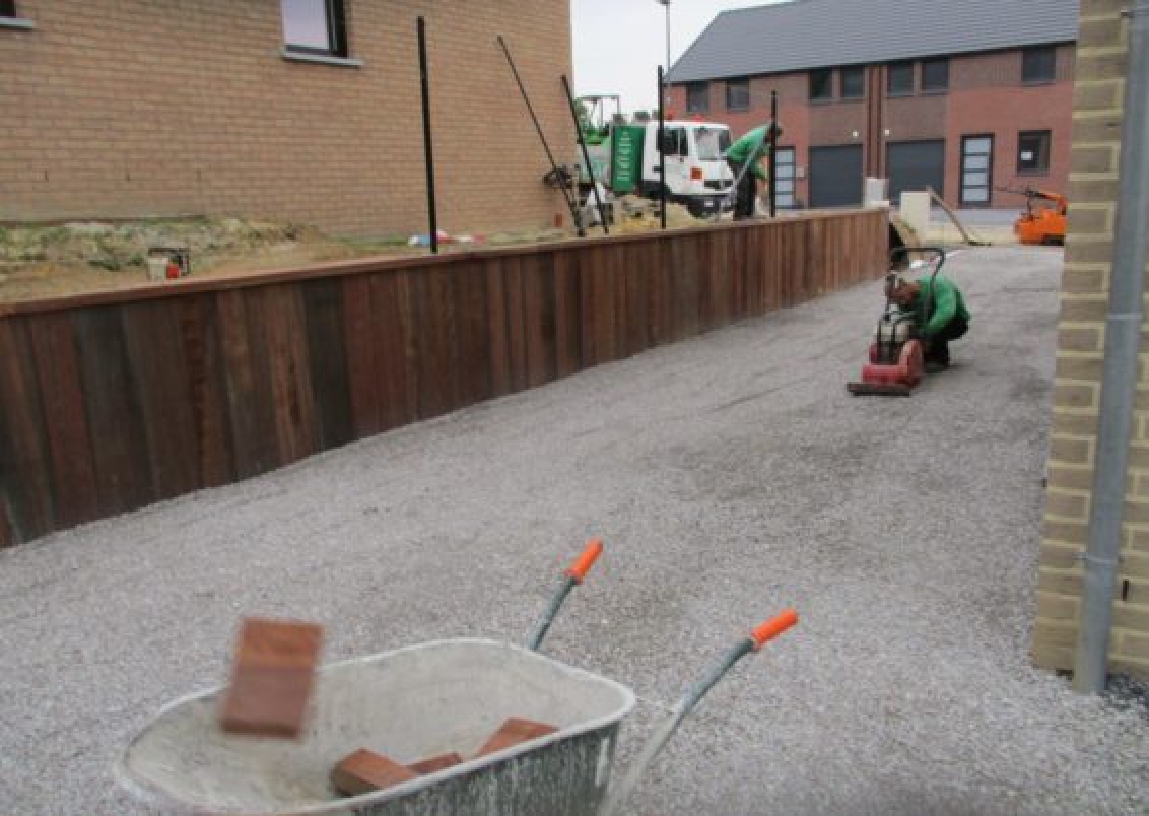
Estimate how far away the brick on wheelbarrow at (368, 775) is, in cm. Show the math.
Edges: (334, 791), (409, 767)
True size ~ 18.4 cm
Size in the image = sqrt((409 - 334)**2 + (791 - 767)**2) = 79 px
Focal length ~ 990 px
Depth = focal length * true size / size in the image = 990 * 18.4 / 79 = 230.6 cm
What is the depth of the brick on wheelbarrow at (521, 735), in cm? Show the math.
Edges: (477, 755), (556, 728)
True size ~ 19.8 cm
Size in the image = sqrt((556 - 477)**2 + (755 - 728)**2) = 83 px
Depth = focal length * true size / size in the image = 990 * 19.8 / 83 = 236.2 cm
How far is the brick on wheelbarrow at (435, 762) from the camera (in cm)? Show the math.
Edges: (412, 770), (461, 755)
True size ~ 12.2 cm
Size in the image = sqrt((461 - 412)**2 + (770 - 755)**2) = 51 px
Depth = focal length * true size / size in the image = 990 * 12.2 / 51 = 236.8 cm
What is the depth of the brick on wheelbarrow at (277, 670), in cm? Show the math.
Edges: (285, 619), (259, 736)
True size ~ 21.4 cm
Size in the image = sqrt((285 - 259)**2 + (736 - 619)**2) = 120 px
Depth = focal length * true size / size in the image = 990 * 21.4 / 120 = 176.6 cm
